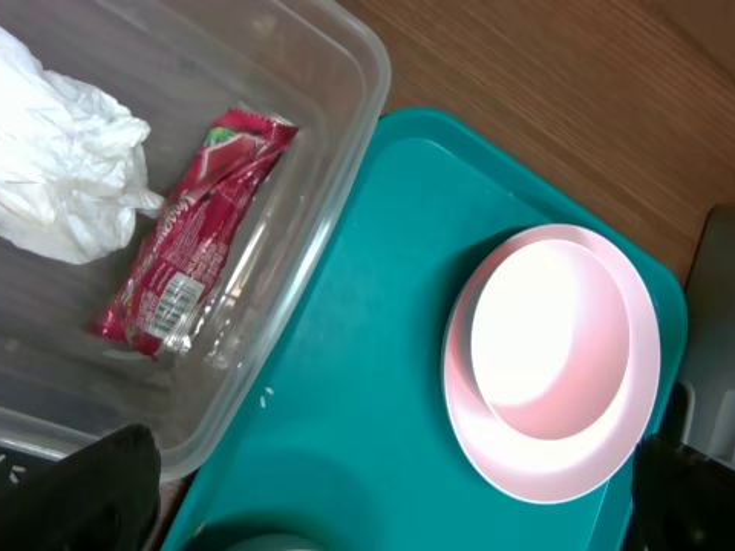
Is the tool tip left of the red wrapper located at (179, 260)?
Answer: no
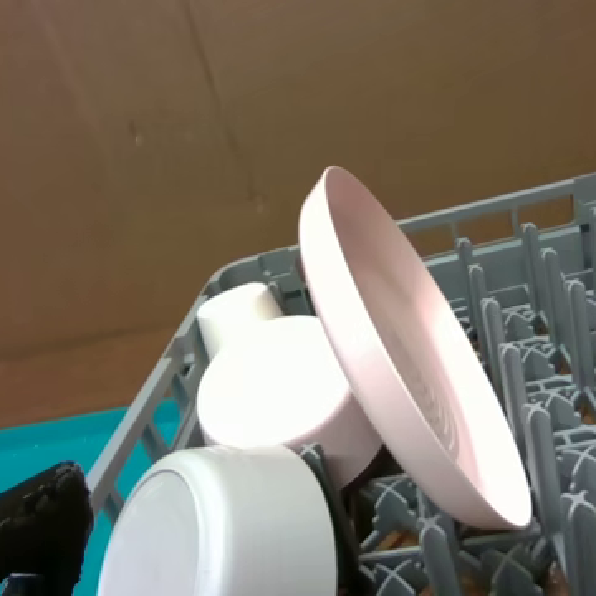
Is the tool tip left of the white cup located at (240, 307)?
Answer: no
